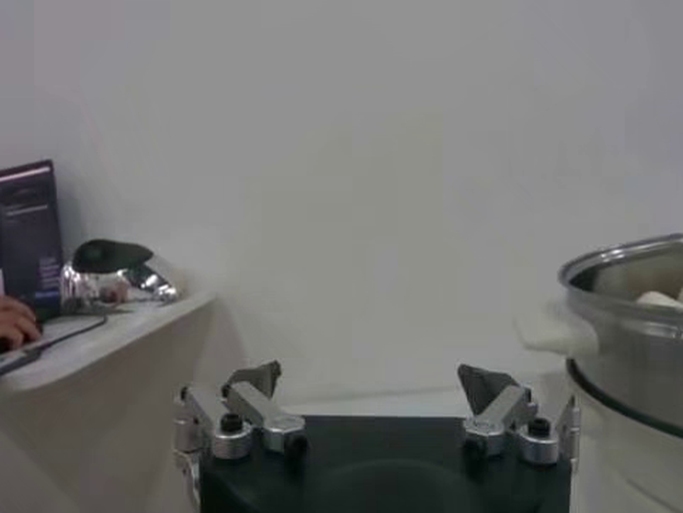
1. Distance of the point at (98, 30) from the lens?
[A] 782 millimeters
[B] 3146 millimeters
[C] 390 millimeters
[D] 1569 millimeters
[A] 782 millimeters
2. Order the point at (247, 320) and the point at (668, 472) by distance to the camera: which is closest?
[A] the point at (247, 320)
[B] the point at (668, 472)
[B] the point at (668, 472)
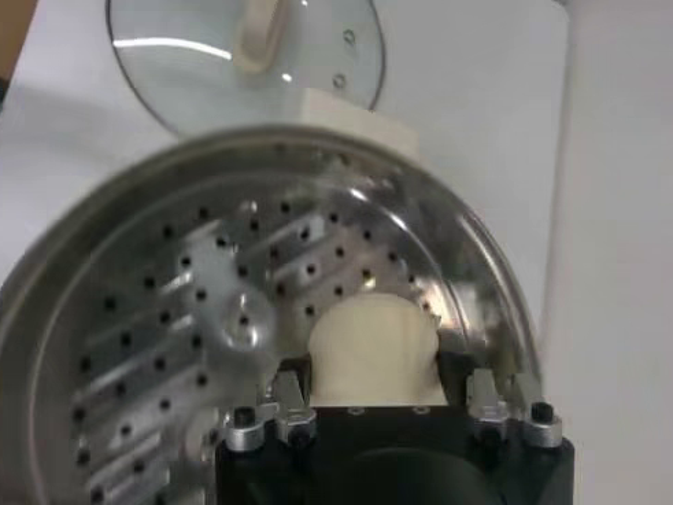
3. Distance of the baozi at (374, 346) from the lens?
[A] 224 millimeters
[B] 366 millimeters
[A] 224 millimeters
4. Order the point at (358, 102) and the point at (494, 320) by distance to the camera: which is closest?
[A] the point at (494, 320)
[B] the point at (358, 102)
[A] the point at (494, 320)
